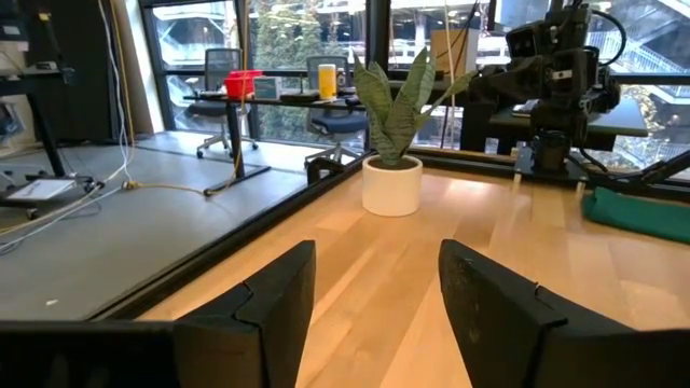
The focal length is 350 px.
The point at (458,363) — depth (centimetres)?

28

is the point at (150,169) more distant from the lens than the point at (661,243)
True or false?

true

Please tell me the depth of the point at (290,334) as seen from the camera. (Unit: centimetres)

8

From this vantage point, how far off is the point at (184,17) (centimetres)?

427

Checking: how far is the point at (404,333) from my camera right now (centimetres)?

32

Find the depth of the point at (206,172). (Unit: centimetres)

354

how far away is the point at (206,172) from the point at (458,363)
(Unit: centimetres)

361

